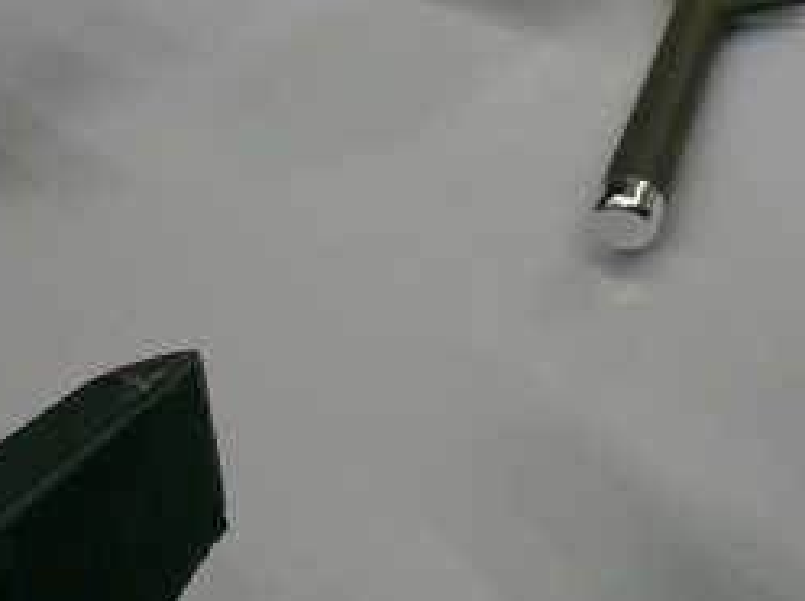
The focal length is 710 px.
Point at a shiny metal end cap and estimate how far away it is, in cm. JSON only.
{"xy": [632, 201], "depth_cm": 18.4}
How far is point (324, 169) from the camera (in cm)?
25.2
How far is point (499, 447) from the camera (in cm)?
17.4
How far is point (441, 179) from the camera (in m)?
0.234
